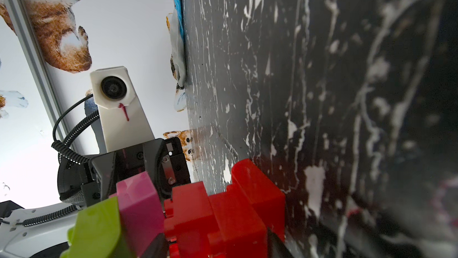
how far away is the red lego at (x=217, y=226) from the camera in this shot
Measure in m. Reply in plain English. The red lego at (x=217, y=226) sits 0.087 meters from the camera.
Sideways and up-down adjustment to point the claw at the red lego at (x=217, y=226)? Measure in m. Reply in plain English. The planar move that aligns the end effector with the red lego at (x=217, y=226) is 0.001 meters to the left and 0.014 meters up.
